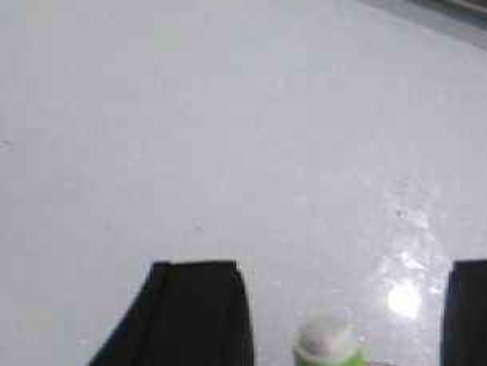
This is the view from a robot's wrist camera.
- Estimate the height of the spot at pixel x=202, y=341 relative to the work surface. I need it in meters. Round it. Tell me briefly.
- The spot at pixel x=202, y=341 is 0.18 m above the work surface.
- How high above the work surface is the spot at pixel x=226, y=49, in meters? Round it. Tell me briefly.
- Measured up from the work surface, the spot at pixel x=226, y=49 is at 0.00 m.
